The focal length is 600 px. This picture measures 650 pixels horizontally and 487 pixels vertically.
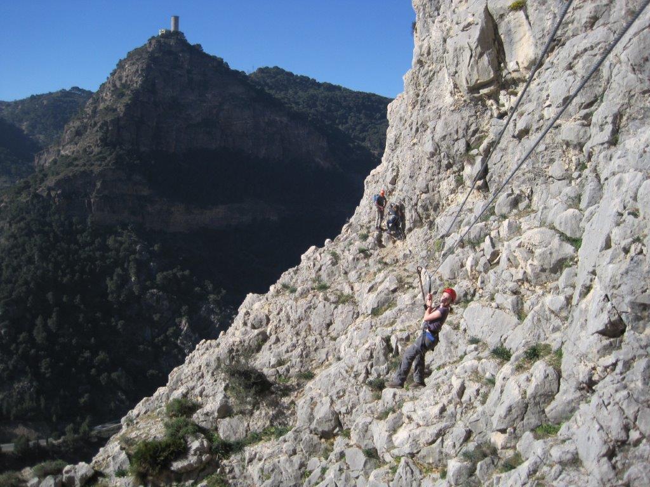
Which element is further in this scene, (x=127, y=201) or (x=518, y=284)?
(x=127, y=201)

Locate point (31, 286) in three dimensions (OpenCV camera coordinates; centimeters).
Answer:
(-2126, 315, 4316)

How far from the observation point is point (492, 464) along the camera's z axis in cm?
798

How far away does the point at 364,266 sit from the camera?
15039mm

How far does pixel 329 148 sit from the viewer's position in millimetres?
79688

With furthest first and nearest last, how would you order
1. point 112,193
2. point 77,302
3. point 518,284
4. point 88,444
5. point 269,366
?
point 112,193 → point 77,302 → point 88,444 → point 269,366 → point 518,284

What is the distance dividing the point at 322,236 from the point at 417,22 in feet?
163

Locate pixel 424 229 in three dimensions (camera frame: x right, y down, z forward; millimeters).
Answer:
(2393, -329, 14359)

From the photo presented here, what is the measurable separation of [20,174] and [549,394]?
251 ft

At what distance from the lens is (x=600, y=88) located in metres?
10.9

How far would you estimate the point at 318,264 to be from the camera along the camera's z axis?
52.2 feet

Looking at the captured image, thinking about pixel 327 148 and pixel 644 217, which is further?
pixel 327 148

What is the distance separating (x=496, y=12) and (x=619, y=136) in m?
4.90

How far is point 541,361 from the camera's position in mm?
8344

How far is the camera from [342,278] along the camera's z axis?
1514 centimetres

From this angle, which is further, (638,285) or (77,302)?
(77,302)

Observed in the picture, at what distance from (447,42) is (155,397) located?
11.4 m

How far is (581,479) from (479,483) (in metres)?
1.50

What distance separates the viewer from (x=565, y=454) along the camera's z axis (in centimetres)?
707

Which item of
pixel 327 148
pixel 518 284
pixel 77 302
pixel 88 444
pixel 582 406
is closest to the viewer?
pixel 582 406

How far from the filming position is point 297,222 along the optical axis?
70250 mm

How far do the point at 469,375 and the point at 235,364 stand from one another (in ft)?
19.8

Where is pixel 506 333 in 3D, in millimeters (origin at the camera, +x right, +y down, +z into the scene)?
(2991, 1493, 9836)
